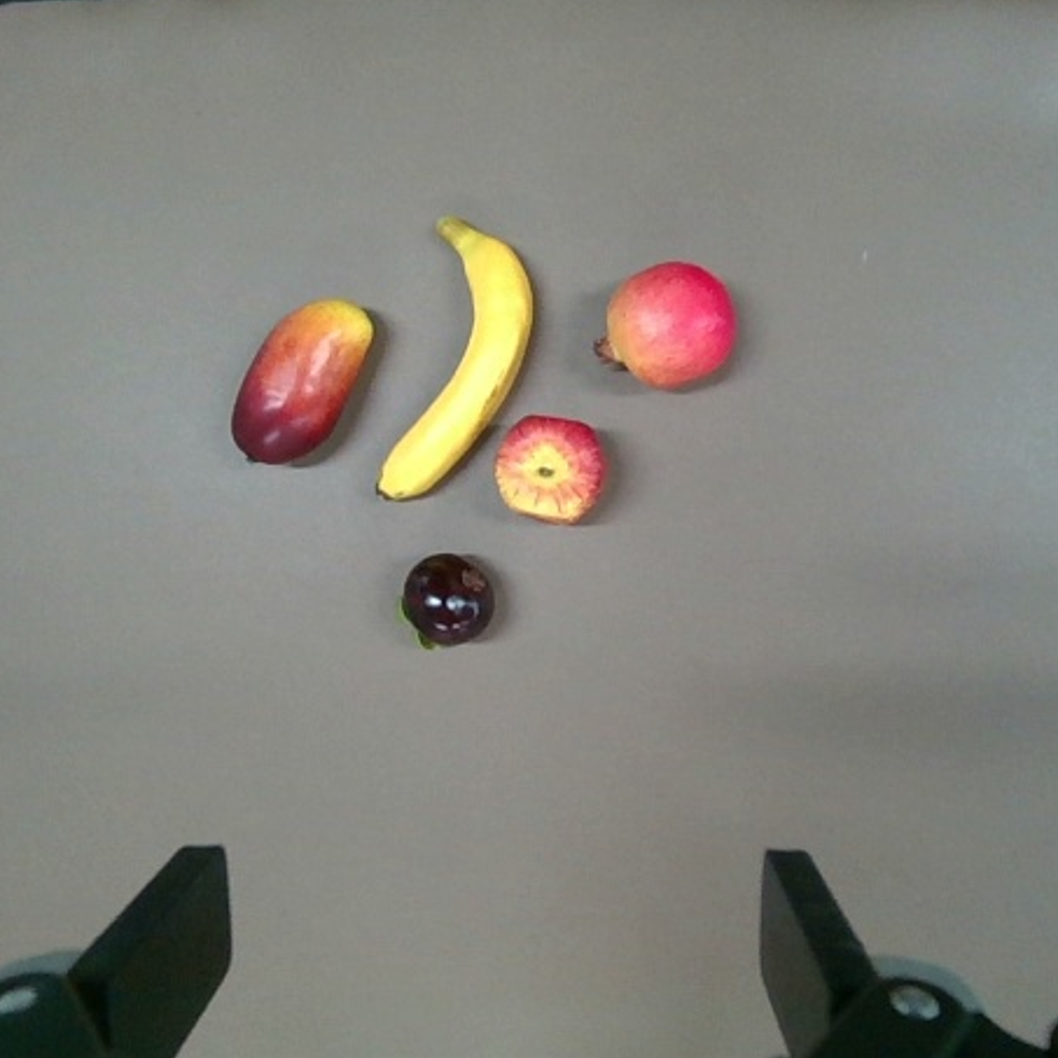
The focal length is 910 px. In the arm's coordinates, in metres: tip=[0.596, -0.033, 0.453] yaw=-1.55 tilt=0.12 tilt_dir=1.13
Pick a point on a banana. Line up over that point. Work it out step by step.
Banana: at (475, 393)
Spot straight below the gripper: (612, 621)
Offset right in the image ≈ -0.082 m
Offset up in the image ≈ 0.152 m
Image right, in the arm's axes = (cos(yaw), sin(yaw)) = (cos(-1.55), sin(-1.55)) = (0.021, -1.000)
Image up, in the arm's axes = (-sin(yaw), cos(yaw)) = (1.000, 0.021)
Move = offset right · image right + offset up · image up = -0.082 · (0.021, -1.000) + 0.152 · (1.000, 0.021) = (0.150, 0.085) m
Target = tip + move = (0.596, -0.033) + (0.150, 0.085) = (0.746, 0.052) m
Distance to move = √(0.150² + 0.085²) = 0.172 m
Lined up to begin with (within 0.02 m)? 0.172 ≥ 0.02, so no
